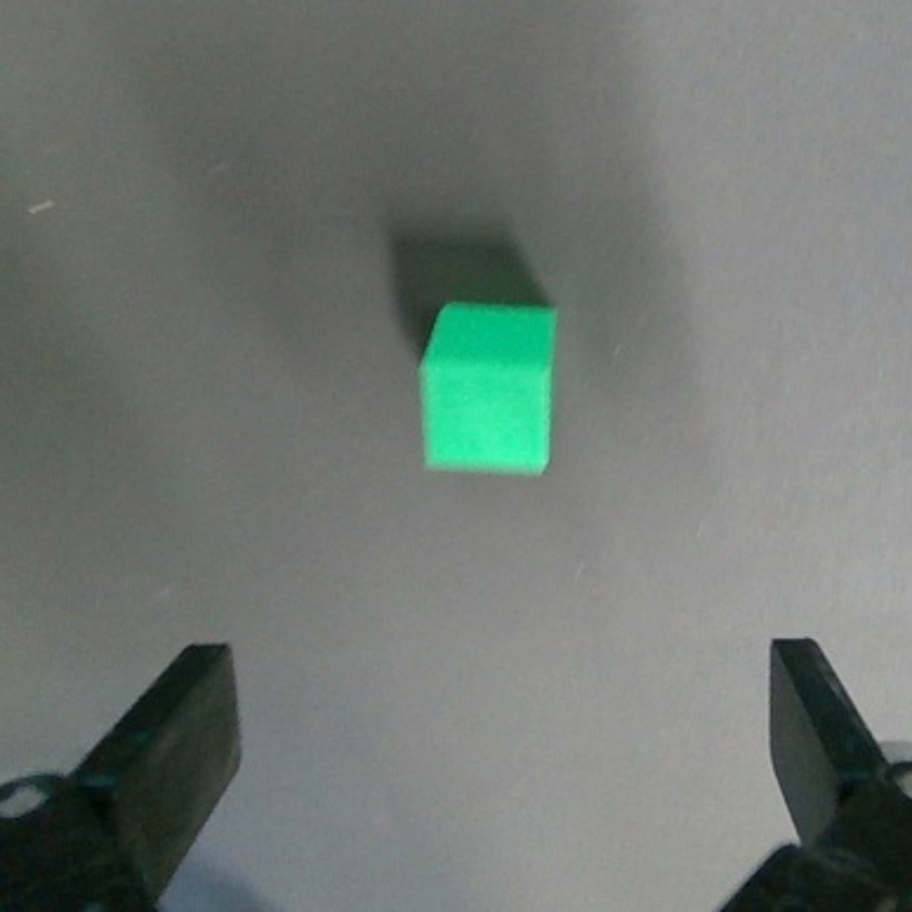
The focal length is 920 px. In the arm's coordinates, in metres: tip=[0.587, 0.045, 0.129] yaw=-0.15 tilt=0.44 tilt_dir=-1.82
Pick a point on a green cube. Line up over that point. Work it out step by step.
Green cube: pixel (491, 357)
Spot straight below the gripper: (540, 398)
Gap right in the picture ~ -0.014 m
Gap up in the picture ~ 0.009 m
Picture right, in the arm's axes = (cos(yaw), sin(yaw)) = (cos(-0.15), sin(-0.15)) = (0.989, -0.149)
Picture up, in the arm's axes = (-sin(yaw), cos(yaw)) = (0.149, 0.989)
Move = gap right * picture right + gap up * picture up = -0.014 * (0.989, -0.149) + 0.009 * (0.149, 0.989) = (-0.013, 0.011) m
Goal = tip + move = (0.587, 0.045) + (-0.013, 0.011) = (0.574, 0.056) m
Length of the move = sqrt((-0.013)**2 + 0.011**2) = 0.017 m
Already lined up (within 0.02 m)? 0.017 < 0.02, so yes
